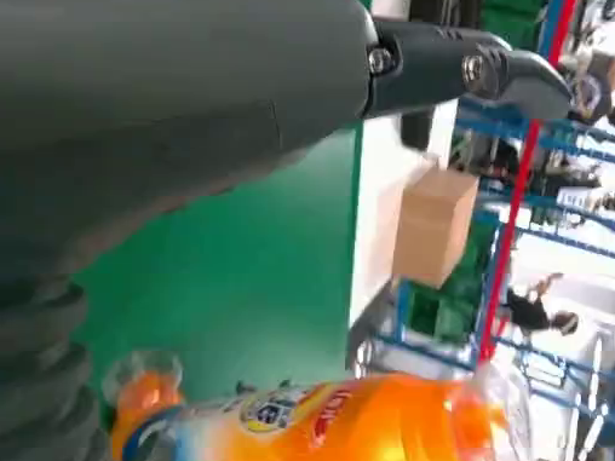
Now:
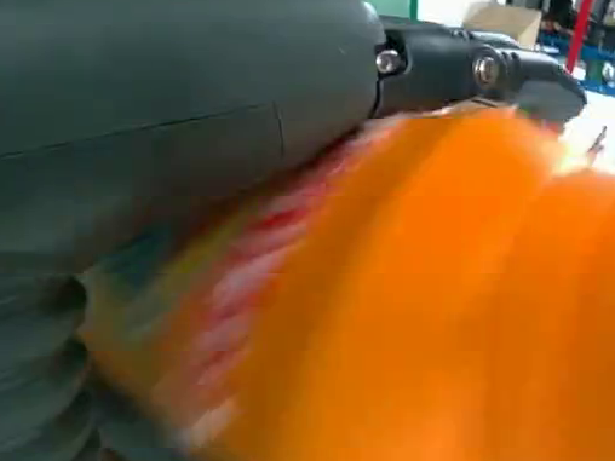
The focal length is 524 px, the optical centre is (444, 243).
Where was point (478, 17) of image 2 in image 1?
[419, 184]
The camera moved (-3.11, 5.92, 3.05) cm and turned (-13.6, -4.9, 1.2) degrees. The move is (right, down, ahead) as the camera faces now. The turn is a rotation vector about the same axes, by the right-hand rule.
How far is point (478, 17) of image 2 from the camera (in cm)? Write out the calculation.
Match in image 1: (419, 184)
Lens distortion: small
Corrected for the turn = (419, 184) rotated by (13.6, 4.9, -1.2) degrees = (461, 52)
Shift in y = 52 - 17 = 35 px
Pixels from centre = 52 - 243 = -191 px
Depth = (focal length · move down - pixels from centre · move ahead) / shift = (524 · 5.92 - (-191) · 3.05) / 35 = (3102.08 - (-582.55)) / 35 = 3684.63 / 35 = 105.3 cm
